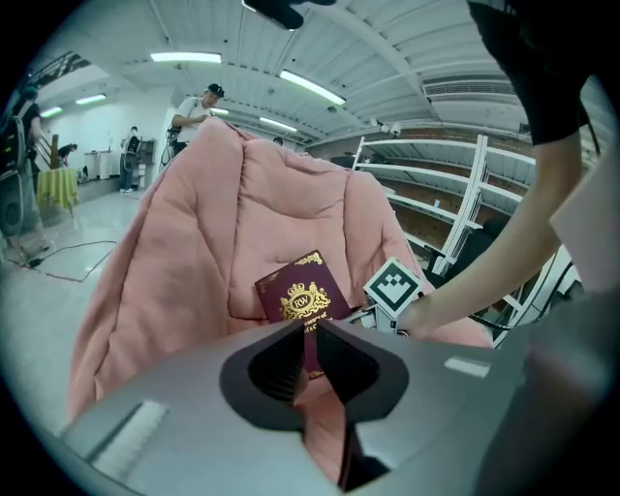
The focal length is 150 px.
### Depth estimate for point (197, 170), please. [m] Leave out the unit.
0.206

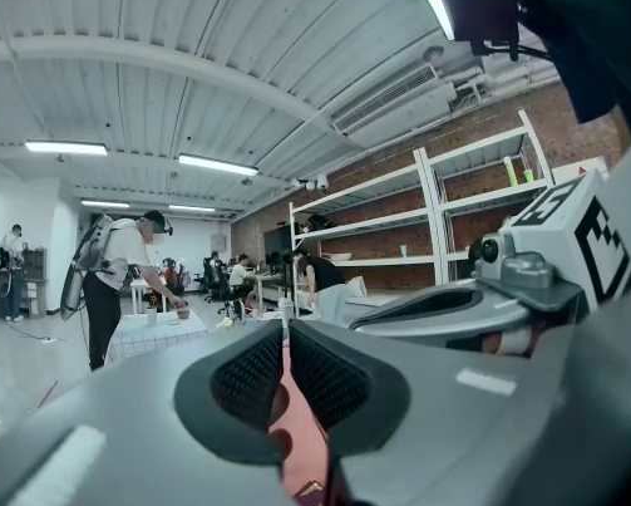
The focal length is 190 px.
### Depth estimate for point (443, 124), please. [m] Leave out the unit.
1.808

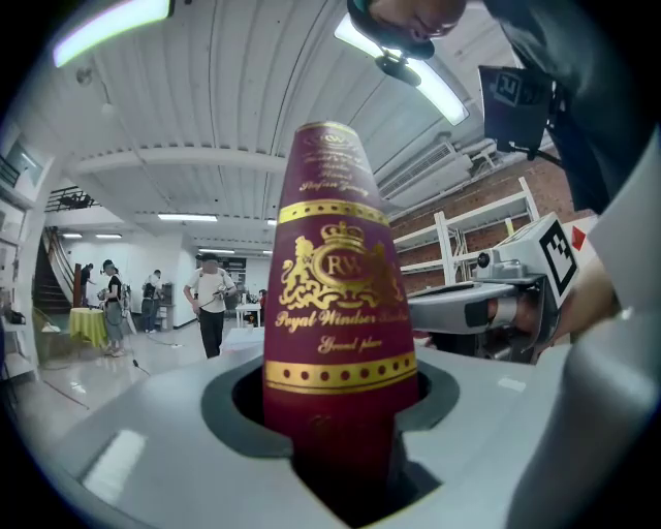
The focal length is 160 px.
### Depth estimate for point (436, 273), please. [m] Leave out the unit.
2.171

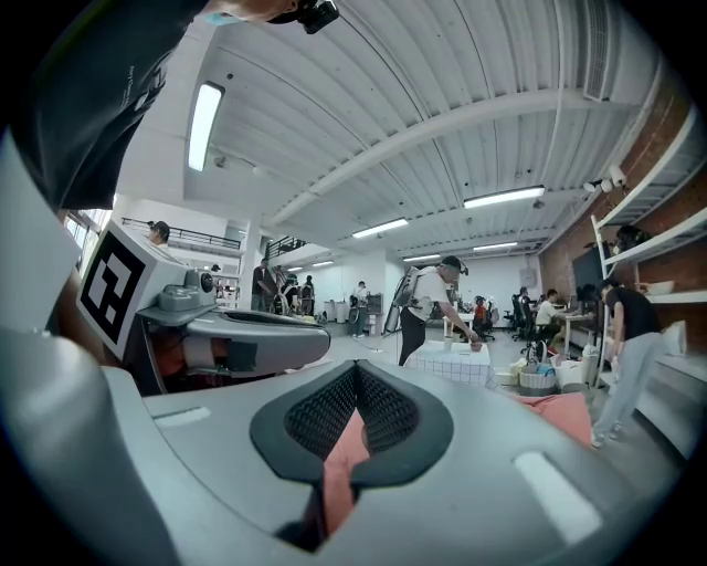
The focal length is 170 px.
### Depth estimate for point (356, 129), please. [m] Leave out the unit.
1.458

